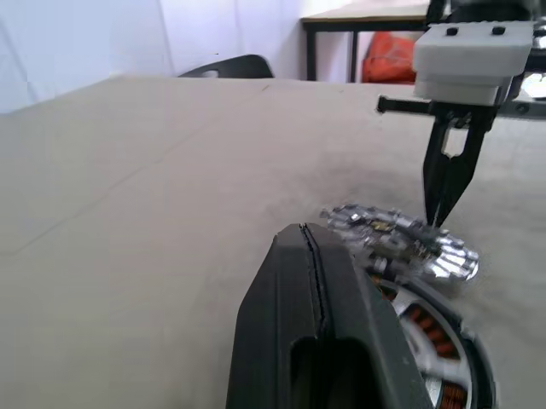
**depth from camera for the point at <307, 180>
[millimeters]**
297

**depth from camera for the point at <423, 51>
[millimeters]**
148

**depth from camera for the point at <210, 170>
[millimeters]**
326

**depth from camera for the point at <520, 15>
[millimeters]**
178

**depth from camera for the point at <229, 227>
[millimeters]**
247

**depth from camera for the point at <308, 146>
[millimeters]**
357

